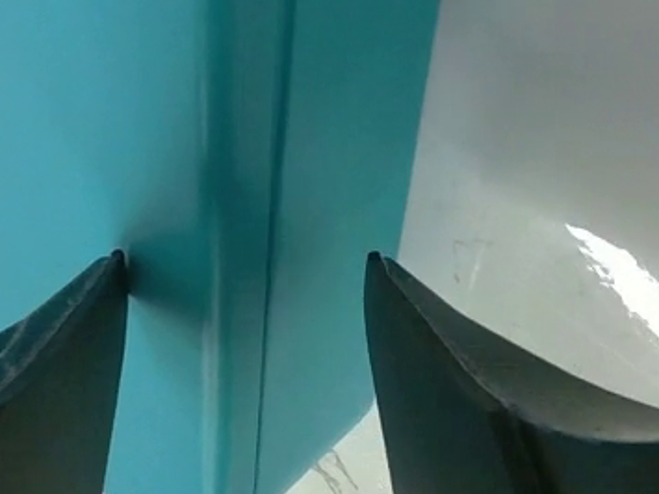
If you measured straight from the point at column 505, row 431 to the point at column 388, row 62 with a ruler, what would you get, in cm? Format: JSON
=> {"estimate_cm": 9.1}
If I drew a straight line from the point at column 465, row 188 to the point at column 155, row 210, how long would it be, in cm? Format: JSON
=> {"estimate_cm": 7.6}
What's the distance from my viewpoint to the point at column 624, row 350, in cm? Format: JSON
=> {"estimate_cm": 16.5}
